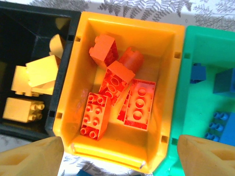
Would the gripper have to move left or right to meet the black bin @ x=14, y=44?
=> left
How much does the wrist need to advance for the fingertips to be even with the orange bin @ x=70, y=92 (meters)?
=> around 0.07 meters
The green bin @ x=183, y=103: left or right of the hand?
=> right
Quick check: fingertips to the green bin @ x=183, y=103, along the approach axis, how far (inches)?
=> around 2 inches
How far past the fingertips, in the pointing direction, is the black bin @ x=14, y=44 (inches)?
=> around 6 inches
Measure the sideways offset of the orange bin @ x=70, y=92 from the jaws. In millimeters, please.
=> left 54 millimeters
